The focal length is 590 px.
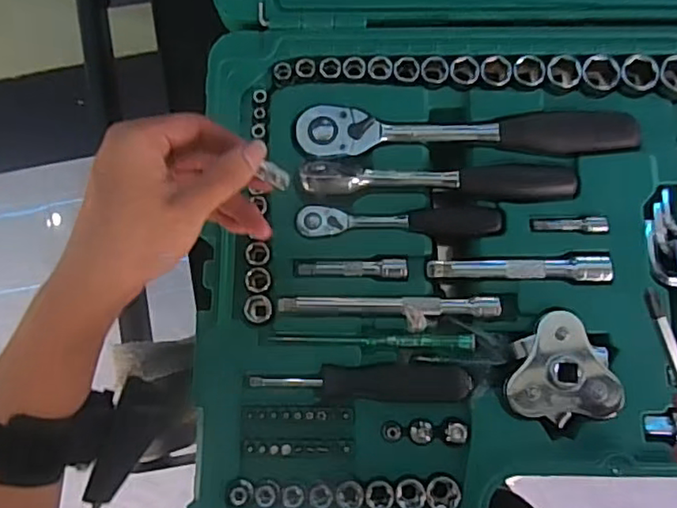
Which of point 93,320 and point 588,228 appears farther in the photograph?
point 588,228

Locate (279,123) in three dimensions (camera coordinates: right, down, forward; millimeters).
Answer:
(-44, -97, 441)

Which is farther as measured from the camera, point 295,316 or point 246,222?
point 295,316

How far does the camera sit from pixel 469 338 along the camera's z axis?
0.402m

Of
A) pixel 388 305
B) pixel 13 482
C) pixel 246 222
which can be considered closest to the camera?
pixel 13 482

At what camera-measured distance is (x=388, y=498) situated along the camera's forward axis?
38.4cm

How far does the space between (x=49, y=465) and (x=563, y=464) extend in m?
0.311

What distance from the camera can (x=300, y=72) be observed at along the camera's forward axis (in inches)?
17.54

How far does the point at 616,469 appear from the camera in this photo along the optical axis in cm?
38.5

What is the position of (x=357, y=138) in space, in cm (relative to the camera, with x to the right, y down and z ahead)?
(1.4, -8.4, 43.4)

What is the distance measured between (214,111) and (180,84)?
8.0cm

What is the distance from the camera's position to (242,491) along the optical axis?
0.387 metres

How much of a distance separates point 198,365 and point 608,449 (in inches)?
10.93

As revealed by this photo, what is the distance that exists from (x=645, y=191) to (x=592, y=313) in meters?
0.098

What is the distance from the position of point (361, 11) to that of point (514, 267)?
0.731 ft

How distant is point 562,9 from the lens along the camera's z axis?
1.476 ft

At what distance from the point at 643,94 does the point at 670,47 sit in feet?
0.129

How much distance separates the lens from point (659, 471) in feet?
1.234

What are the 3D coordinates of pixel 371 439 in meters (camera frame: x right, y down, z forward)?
(0.022, 0.126, 0.402)

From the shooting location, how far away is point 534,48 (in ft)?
1.459

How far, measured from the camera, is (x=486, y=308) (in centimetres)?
40.2

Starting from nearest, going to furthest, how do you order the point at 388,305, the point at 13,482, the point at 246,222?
1. the point at 13,482
2. the point at 246,222
3. the point at 388,305

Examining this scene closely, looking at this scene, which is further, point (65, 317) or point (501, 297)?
point (501, 297)
